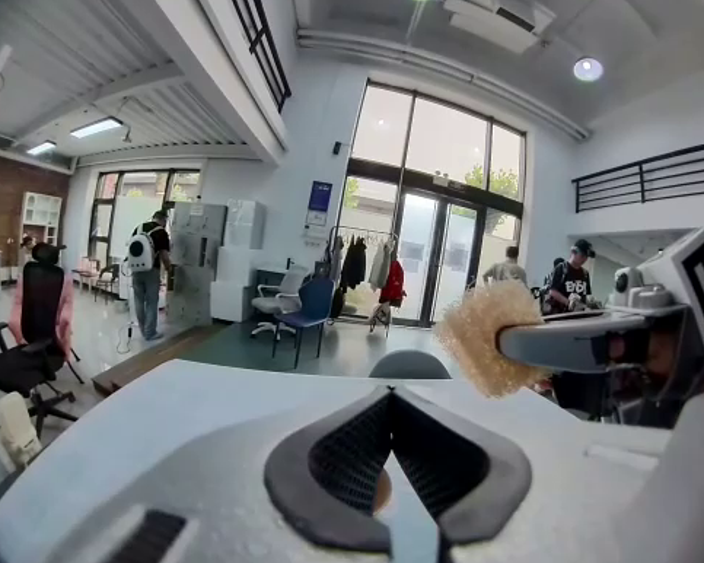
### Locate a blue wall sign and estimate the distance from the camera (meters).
<321, 200>, 3.3 m

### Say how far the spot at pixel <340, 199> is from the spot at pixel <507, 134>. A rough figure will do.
4.0 m.

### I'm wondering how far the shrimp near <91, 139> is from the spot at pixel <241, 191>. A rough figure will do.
No shrimp in view.

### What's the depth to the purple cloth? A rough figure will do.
Purple cloth not visible.

